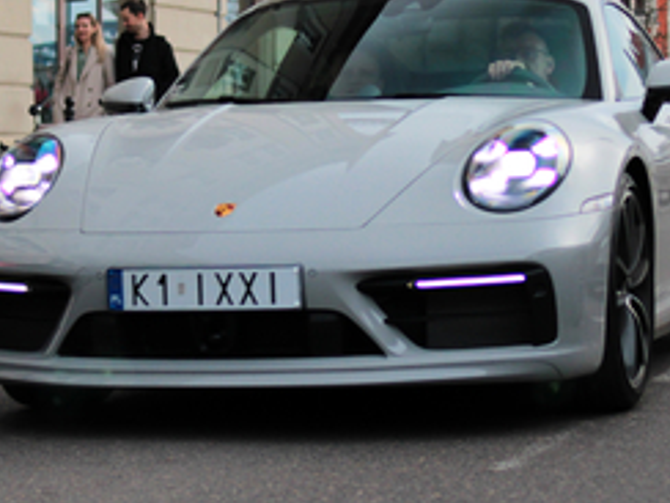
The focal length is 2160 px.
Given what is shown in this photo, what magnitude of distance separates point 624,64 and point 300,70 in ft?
3.70

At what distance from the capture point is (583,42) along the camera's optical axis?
7.20 meters

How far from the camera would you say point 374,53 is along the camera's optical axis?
716cm

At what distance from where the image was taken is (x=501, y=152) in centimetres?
612

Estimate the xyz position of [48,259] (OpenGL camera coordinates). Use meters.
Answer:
(-0.81, -0.02, -6.11)

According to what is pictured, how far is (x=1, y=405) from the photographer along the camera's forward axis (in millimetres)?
7158

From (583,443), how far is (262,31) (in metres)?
2.20

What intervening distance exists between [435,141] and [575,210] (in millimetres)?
463

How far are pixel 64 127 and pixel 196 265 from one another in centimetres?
113

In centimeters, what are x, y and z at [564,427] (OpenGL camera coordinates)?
(67, -51, -630)

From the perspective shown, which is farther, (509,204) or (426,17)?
(426,17)

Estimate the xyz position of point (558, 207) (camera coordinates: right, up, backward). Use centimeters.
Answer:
(63, 12, -605)

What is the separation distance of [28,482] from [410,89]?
2.12 meters

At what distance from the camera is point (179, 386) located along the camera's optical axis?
5.93m

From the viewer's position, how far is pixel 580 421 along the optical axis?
21.0ft

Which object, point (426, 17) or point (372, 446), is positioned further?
point (426, 17)

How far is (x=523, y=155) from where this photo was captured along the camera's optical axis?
6.12m

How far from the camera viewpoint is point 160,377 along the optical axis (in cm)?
597

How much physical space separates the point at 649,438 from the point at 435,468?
0.82 m

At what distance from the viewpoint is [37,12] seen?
20704 millimetres
